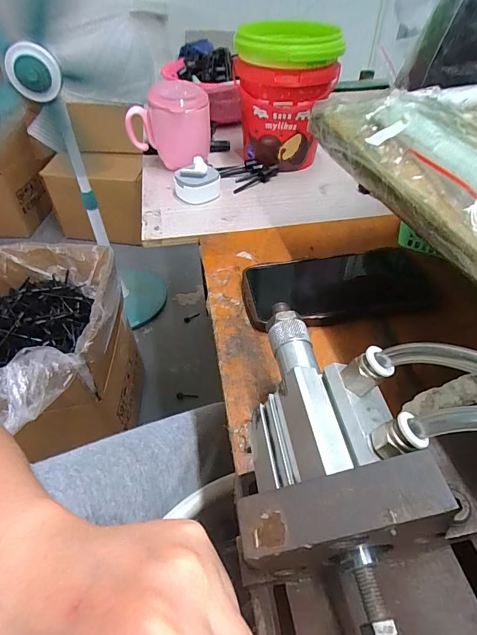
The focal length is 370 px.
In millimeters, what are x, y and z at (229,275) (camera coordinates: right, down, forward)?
(-9, -42, 363)

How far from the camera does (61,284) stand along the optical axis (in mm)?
884

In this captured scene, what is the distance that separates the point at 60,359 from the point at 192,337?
62.7 centimetres

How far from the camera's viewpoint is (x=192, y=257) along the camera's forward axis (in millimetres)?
1467

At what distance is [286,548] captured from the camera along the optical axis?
0.393ft

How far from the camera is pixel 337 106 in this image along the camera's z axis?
0.971 ft

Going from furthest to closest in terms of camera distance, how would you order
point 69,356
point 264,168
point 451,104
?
1. point 69,356
2. point 264,168
3. point 451,104

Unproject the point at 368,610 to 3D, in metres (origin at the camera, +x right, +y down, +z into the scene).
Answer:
(0.047, 0.106, 0.132)

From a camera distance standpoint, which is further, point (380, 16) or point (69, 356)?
point (380, 16)

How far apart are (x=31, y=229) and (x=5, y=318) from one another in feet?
3.689

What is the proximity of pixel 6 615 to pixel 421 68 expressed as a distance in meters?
0.512

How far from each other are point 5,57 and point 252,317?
2.756ft

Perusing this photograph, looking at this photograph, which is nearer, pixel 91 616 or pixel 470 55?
pixel 91 616

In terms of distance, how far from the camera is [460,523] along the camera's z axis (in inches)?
5.81

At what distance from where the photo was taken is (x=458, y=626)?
14.5 cm

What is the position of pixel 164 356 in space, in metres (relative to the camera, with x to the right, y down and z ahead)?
(-0.241, 0.126, 1.191)

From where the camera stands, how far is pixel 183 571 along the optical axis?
10.8 centimetres

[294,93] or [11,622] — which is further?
[294,93]

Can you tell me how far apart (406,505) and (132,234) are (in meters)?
1.586

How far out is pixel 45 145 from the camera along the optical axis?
1.797m

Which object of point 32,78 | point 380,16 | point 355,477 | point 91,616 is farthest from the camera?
point 380,16

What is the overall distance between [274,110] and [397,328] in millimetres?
317

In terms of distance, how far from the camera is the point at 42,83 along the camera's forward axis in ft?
2.550
